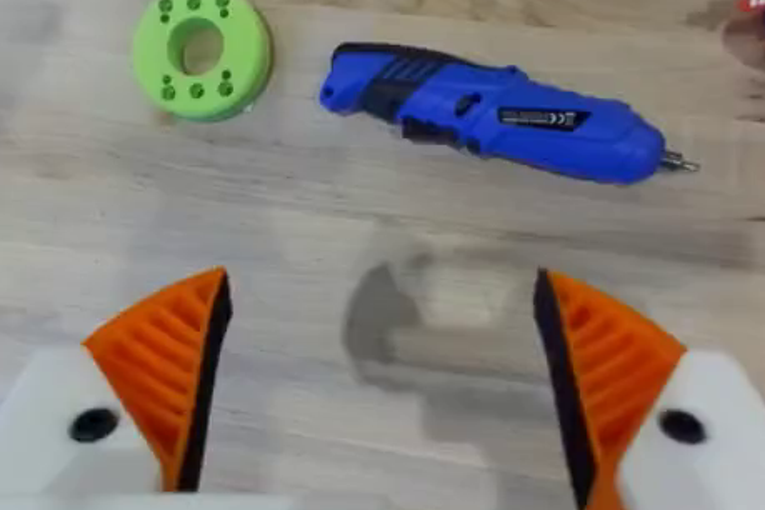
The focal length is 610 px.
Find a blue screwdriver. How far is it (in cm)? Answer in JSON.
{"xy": [495, 112], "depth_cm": 34.7}
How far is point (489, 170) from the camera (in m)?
0.39
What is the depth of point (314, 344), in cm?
40.1
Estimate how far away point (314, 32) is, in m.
0.40
